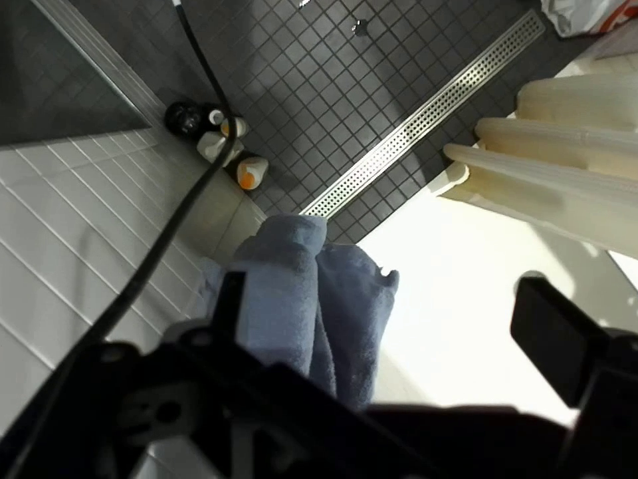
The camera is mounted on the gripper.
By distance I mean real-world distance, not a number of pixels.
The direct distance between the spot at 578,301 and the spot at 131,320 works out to 1.49 m.
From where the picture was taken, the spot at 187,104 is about 1.18 m away.
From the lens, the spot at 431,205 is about 1.47 m away.
